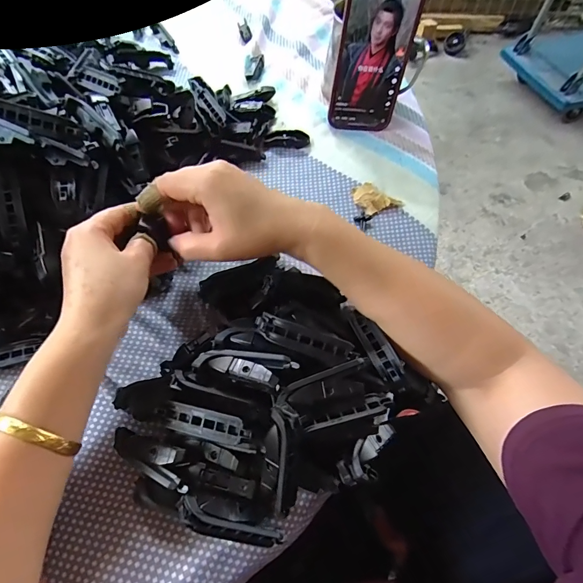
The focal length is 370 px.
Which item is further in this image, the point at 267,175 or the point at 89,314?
the point at 267,175

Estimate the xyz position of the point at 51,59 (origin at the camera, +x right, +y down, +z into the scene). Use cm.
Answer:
(-26.0, -24.9, 39.2)

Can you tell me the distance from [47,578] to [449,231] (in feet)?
5.15

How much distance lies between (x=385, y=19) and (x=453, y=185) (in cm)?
139.9

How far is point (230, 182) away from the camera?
0.850 feet

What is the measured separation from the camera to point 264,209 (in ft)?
0.85

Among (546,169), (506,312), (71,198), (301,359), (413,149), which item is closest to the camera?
(301,359)

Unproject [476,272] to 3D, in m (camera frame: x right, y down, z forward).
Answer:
(0.678, -0.066, 1.431)

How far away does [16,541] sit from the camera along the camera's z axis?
0.19 metres

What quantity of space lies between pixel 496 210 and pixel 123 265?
1.71m

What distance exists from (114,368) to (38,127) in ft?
0.68

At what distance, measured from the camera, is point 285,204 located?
26.8 centimetres

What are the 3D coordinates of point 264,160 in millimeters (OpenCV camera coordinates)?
(-34, -150, 431)

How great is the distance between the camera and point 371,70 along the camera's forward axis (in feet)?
1.43

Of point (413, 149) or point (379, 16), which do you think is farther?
point (413, 149)

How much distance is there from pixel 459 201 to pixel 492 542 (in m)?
1.49

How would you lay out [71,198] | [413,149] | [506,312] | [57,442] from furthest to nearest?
1. [506,312]
2. [413,149]
3. [71,198]
4. [57,442]

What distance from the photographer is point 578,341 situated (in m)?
1.30

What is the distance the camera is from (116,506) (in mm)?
241

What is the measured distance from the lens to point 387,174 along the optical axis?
0.43 m

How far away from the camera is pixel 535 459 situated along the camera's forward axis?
9.32 inches

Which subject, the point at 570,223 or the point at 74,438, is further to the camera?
the point at 570,223

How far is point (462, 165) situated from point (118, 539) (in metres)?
1.89
